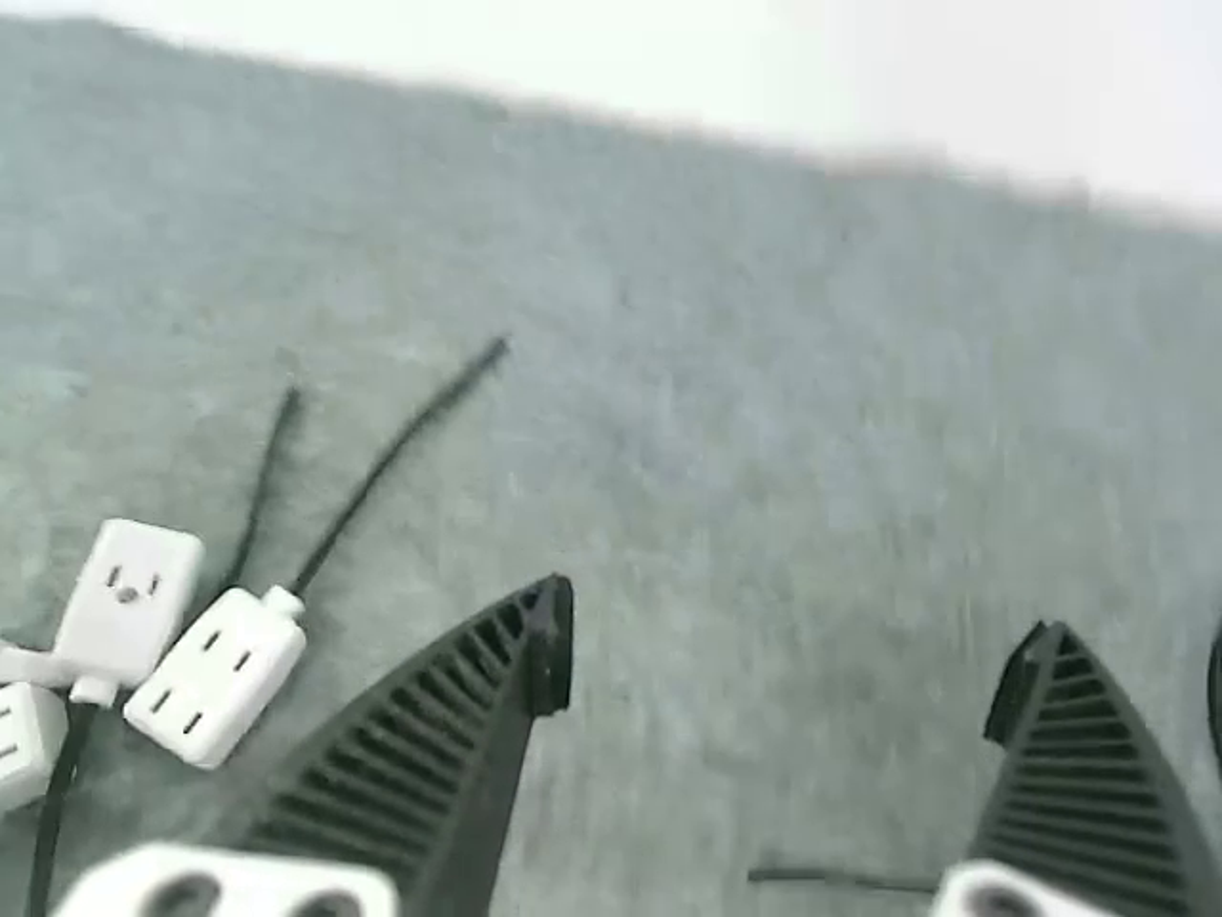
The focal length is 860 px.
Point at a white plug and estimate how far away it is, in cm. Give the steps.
Position in the image: (138, 577)
Edge pixels: (85, 700), (160, 529)
Apparent span = sqrt((160 - 85)^2 + (700 - 529)^2) = 187 px
True span: about 5.7 cm
Distance from the camera = focal length * true span / apparent span = 860 * 5.7 / 187 = 26.2 cm
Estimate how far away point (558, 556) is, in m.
0.32
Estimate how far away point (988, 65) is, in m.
0.39
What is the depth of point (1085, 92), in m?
0.39
